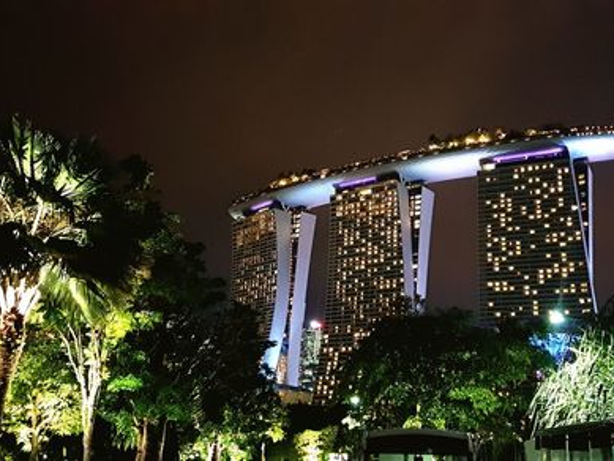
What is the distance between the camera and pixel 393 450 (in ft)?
63.0

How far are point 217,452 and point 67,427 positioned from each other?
18849mm

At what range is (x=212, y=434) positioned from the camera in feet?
111

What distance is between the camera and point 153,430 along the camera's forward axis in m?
27.4

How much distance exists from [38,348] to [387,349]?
53.2 ft

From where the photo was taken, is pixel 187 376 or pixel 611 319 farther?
pixel 187 376

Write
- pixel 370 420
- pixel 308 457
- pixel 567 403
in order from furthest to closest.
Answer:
pixel 308 457 > pixel 370 420 > pixel 567 403

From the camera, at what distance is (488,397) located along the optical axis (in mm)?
30672

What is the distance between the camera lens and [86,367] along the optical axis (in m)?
22.4

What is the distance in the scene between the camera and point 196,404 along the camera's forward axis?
2728 centimetres

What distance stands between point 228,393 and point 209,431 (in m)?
1.77

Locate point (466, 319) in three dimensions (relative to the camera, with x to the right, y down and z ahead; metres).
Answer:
(7.03, 3.93, 32.96)

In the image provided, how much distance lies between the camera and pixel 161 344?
26117 millimetres

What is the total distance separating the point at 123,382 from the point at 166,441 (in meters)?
15.7

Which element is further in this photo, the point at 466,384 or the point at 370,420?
the point at 370,420

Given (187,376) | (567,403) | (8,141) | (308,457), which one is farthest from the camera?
(308,457)

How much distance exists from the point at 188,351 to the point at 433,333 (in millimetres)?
10663

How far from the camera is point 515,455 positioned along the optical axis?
32.0m

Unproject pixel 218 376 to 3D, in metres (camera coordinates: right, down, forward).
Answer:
(-3.61, 5.99, 31.05)

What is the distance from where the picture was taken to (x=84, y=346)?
22.1 metres

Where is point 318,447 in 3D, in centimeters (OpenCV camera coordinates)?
(93, 1806, 6267)

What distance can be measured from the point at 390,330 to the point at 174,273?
1466 cm

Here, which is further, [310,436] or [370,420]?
[310,436]
